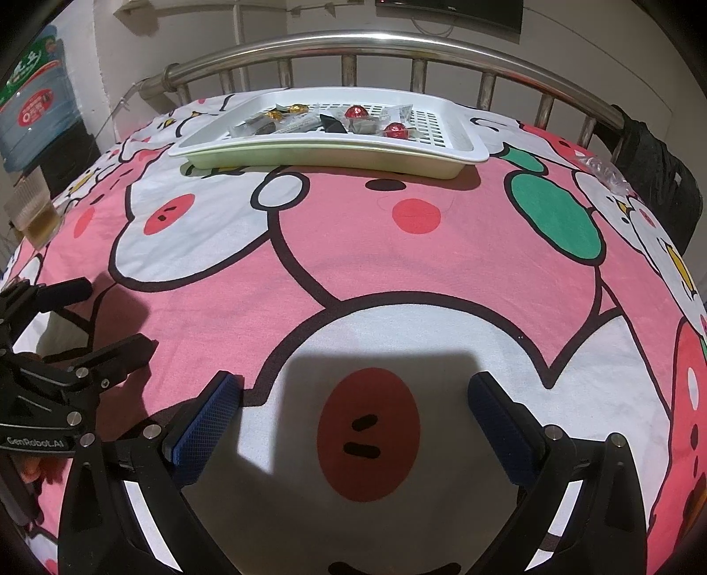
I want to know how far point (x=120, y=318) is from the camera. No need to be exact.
5 inches.

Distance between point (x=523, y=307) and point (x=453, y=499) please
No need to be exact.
About 4 inches, straight-line.

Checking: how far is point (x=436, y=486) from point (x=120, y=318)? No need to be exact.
Approximately 8 inches.

